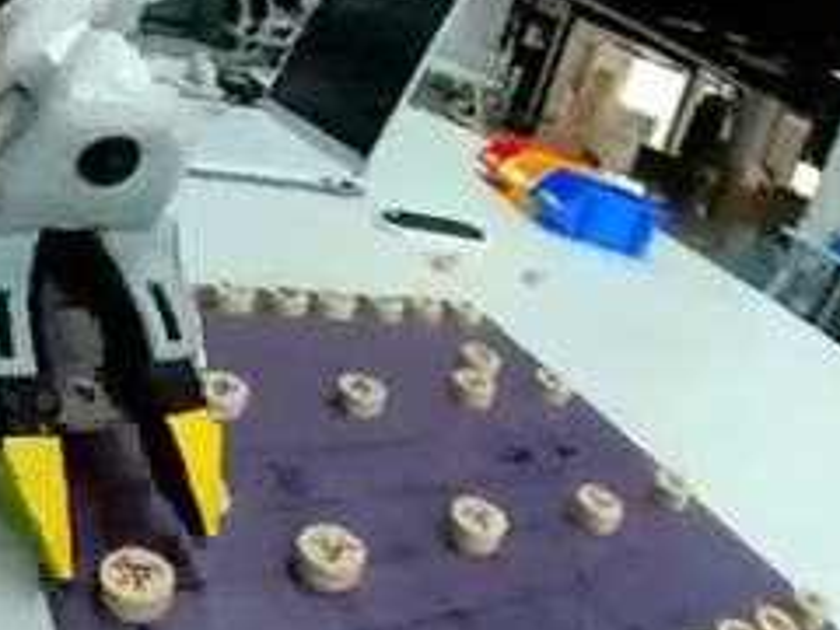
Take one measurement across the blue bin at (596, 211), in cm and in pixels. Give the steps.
Physical size ≈ 18.1 cm
Opposite edges: (533, 190), (653, 230)
Size in the image = √((653 − 533)² + (230 − 190)²) = 126 px
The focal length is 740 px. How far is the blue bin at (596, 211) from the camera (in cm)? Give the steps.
Depth = focal length × physical size / size in the image = 740 × 18.1 / 126 = 106.3 cm
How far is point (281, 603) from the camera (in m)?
0.262
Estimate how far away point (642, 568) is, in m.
0.347
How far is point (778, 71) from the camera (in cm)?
488.5
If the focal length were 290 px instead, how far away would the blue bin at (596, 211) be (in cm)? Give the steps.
Depth = focal length × physical size / size in the image = 290 × 18.1 / 126 = 41.7 cm
